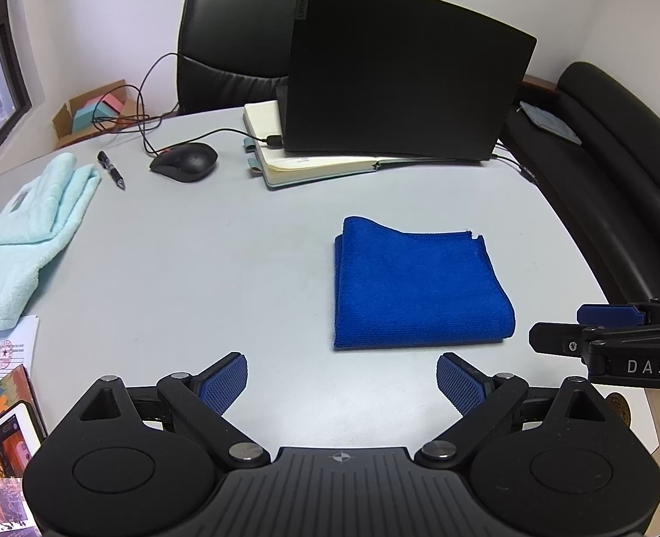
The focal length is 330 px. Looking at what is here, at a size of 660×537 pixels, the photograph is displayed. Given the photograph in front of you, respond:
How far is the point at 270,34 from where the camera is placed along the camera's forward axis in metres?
0.661

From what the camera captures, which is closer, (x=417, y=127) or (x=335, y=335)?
(x=335, y=335)

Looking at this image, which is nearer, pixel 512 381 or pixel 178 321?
pixel 512 381

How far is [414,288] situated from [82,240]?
1.338ft

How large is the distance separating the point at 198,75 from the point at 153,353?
716 millimetres

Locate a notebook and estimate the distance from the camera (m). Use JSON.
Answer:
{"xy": [300, 164], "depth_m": 0.391}

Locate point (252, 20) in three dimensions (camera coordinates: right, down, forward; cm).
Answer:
(-19.8, -61.4, 62.8)

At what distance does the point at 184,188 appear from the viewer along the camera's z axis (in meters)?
0.397

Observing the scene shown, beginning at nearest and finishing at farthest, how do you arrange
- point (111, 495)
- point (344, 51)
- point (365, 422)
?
point (111, 495), point (365, 422), point (344, 51)

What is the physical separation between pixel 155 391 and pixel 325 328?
0.212 metres

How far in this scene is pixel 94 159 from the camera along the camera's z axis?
436 mm

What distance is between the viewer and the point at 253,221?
0.365 meters

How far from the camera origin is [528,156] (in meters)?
1.488

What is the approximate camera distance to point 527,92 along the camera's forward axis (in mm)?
1545

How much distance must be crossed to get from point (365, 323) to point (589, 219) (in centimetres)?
149.9

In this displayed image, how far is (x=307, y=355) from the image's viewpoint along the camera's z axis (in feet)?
0.912

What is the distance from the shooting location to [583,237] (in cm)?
122.1

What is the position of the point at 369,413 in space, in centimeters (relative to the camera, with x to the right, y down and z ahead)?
(3.2, 11.9, 25.0)
